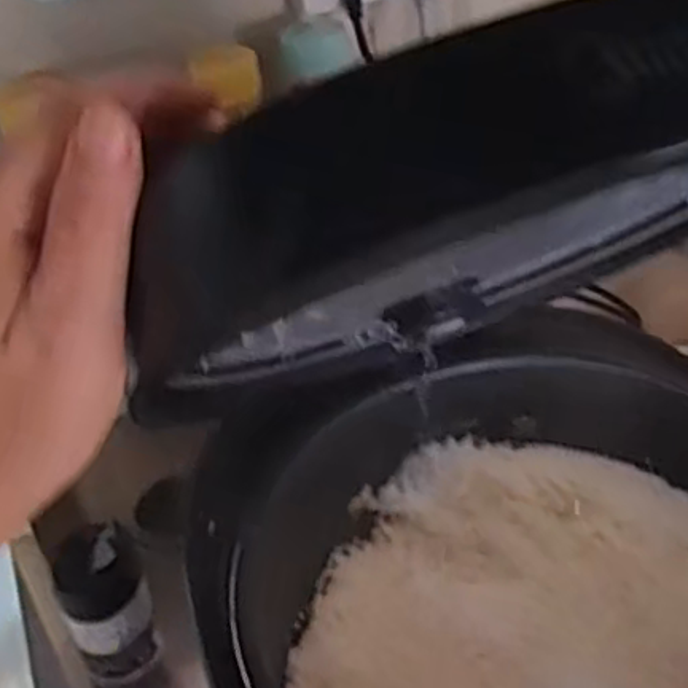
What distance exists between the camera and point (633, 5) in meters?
0.20

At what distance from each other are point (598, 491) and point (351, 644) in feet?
0.44

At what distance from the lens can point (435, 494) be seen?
1.548ft

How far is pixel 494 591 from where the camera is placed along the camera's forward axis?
1.560 feet

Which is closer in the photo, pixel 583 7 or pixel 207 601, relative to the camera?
pixel 583 7

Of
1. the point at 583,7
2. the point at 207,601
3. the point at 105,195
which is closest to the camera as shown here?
the point at 583,7

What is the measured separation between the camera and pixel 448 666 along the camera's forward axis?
17.69 inches

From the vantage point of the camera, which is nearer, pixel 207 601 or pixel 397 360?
pixel 207 601

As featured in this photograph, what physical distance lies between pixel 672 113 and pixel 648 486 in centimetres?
28.9

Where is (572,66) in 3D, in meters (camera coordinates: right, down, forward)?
(0.048, -0.059, 0.197)

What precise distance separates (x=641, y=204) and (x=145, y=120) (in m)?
0.23

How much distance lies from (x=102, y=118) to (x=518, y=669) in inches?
12.85

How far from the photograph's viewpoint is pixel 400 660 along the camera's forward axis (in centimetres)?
44.9

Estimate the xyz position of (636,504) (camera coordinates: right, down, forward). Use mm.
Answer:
(133, 72, 450)

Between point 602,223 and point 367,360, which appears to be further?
point 367,360

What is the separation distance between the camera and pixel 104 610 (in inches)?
21.98

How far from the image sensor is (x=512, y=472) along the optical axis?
18.30 inches

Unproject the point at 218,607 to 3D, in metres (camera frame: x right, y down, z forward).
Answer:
(-0.046, 0.096, 0.369)

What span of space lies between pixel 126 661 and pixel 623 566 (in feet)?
0.97

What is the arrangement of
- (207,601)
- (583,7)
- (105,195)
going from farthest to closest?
(207,601) → (105,195) → (583,7)

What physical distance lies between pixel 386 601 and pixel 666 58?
0.33 metres

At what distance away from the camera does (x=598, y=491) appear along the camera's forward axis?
45.9 centimetres

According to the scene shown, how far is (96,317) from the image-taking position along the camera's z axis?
231mm
